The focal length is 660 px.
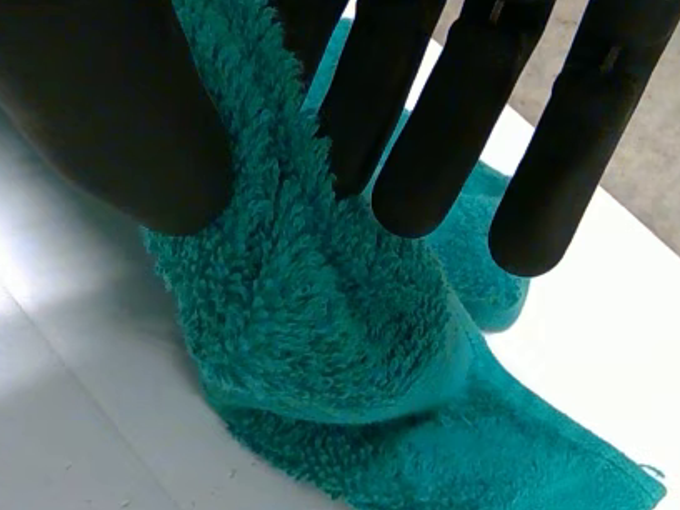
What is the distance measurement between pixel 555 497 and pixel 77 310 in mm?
129

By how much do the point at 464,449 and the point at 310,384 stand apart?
0.05 meters

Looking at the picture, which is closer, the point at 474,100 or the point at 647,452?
the point at 474,100

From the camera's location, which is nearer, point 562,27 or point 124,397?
point 124,397

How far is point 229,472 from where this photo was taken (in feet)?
0.50

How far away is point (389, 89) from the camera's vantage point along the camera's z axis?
13.1 cm

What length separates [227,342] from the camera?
0.470 feet

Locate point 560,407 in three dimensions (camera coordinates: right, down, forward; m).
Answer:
(0.086, 0.059, 0.257)

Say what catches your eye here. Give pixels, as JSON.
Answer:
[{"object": "towel", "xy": [334, 312]}]

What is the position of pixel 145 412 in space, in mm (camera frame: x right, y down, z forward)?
(-45, 36, 150)

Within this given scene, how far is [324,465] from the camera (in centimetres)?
15.8

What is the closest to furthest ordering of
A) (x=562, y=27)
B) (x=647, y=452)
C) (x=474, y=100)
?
(x=474, y=100) → (x=647, y=452) → (x=562, y=27)

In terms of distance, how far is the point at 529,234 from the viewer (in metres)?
0.13

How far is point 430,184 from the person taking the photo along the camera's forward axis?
0.425ft

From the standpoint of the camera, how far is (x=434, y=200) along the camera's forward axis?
0.431 ft

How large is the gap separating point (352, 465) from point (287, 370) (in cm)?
3.2

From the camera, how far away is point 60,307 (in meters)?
0.16

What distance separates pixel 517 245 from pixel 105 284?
0.10 metres
